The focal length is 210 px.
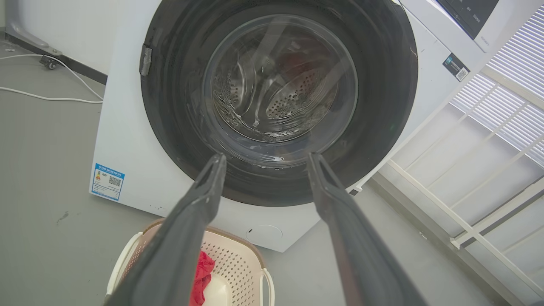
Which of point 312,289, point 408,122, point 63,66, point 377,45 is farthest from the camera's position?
point 63,66

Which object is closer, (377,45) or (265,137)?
(377,45)

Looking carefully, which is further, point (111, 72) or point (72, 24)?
point (72, 24)

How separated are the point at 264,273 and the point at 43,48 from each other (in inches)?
48.95

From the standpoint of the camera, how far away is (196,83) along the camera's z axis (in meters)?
0.397

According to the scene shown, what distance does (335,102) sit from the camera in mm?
442

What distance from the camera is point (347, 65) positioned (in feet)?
1.237

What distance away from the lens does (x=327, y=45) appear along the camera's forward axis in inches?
14.68

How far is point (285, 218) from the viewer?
0.616 meters

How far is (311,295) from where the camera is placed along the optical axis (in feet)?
2.249

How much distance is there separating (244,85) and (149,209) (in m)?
0.435

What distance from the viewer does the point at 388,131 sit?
0.410 metres

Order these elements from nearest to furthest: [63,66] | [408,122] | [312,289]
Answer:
[408,122] → [312,289] → [63,66]

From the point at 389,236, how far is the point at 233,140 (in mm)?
1188

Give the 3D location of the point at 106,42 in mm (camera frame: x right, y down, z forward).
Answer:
(-703, -451, 865)

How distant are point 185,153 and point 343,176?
35.1 centimetres

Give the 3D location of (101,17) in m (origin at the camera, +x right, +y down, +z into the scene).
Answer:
(-0.684, -0.529, 0.810)

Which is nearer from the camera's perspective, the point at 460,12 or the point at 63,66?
the point at 460,12

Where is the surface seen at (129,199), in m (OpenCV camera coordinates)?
(-0.378, 0.138, 0.552)

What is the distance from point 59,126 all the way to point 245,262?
76.3cm

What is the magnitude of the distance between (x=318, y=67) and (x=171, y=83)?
0.279m

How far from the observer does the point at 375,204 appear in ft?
4.734

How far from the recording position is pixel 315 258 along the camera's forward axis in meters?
0.818
